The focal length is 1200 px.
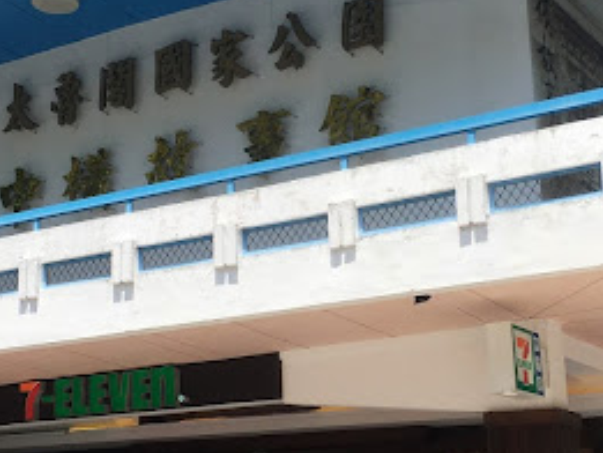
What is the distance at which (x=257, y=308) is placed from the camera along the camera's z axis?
9.14 meters

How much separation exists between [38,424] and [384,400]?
13.0 ft

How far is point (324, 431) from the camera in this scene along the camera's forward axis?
12800 millimetres

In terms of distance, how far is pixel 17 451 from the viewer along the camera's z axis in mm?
15648

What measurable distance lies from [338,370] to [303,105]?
262 cm

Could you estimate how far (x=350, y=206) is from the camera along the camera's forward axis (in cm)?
897

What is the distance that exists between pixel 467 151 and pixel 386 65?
7.92ft

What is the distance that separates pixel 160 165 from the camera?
12058 mm

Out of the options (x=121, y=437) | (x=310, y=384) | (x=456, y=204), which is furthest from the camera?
(x=121, y=437)

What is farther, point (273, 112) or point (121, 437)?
point (121, 437)

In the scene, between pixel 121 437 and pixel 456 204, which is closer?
pixel 456 204

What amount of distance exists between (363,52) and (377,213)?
255cm

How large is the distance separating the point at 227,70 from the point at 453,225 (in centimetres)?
400

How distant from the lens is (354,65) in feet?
36.3

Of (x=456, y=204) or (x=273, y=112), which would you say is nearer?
(x=456, y=204)

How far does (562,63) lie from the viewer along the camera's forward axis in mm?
10630

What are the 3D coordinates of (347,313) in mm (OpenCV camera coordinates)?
(355, 664, 9183)

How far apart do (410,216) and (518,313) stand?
4.16ft

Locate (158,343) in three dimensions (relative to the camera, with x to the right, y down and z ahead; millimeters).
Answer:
(-1217, 991, 10154)

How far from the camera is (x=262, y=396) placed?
10.3 meters

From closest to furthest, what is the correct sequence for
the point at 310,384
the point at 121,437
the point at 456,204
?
the point at 456,204
the point at 310,384
the point at 121,437

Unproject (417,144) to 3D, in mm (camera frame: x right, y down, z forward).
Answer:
(1013, -720, 10501)

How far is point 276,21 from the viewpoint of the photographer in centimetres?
1167
